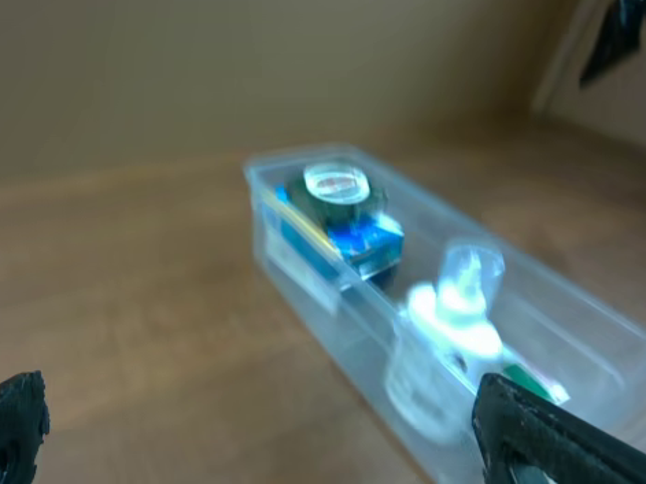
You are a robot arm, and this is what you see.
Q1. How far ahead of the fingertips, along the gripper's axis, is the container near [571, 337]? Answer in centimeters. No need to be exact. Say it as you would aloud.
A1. eighteen centimetres

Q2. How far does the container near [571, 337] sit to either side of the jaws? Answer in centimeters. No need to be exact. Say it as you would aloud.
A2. twenty-two centimetres to the right

